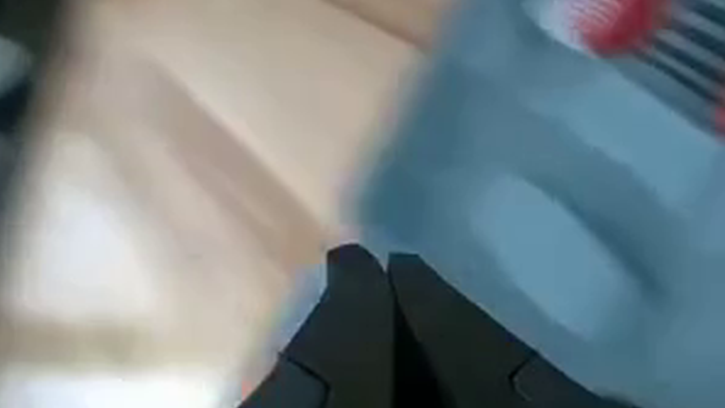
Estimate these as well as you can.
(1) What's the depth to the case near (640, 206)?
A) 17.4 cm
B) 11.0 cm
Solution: A)
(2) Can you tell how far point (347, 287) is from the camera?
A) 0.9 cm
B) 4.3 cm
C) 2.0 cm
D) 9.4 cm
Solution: D)
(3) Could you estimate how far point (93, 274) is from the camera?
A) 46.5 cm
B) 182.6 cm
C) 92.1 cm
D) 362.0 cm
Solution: A)
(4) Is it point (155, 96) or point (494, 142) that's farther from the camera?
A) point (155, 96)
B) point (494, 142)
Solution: A)
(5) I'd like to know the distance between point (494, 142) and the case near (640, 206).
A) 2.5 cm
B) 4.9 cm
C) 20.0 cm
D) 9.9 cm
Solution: B)
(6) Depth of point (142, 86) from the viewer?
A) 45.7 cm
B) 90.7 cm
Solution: A)
